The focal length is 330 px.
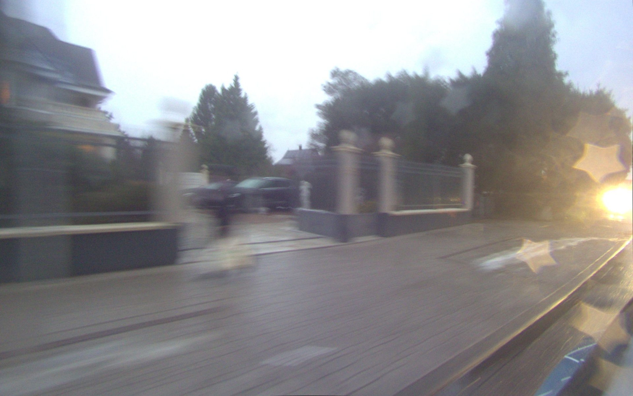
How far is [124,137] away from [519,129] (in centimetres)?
1534

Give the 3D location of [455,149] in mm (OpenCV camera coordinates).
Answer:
(6893, -2089, 15787)

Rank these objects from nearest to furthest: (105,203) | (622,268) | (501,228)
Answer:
(105,203), (622,268), (501,228)

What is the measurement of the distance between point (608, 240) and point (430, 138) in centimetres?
843

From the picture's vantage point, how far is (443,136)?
15984mm

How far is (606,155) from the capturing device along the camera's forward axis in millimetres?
17411

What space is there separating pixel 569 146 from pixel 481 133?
3784 mm

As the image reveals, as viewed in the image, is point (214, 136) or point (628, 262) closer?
point (628, 262)

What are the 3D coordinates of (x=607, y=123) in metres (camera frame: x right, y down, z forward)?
(16.99, -3.93, 18.84)

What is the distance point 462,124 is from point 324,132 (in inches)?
342

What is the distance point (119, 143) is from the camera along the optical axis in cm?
510

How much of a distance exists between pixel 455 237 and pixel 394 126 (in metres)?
9.29

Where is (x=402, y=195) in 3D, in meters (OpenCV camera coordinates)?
(2.77, 0.03, 10.04)

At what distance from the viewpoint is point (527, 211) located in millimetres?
16160

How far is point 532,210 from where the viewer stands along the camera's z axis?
16.1m

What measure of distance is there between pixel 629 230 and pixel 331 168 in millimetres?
12873

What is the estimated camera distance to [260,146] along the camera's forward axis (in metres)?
51.7

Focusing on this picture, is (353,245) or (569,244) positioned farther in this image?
(569,244)

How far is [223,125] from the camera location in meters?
51.4

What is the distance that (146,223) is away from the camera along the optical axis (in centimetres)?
552

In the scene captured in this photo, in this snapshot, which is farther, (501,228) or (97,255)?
(501,228)

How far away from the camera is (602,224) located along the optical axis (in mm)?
14210

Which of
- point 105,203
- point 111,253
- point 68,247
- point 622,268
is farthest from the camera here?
point 622,268
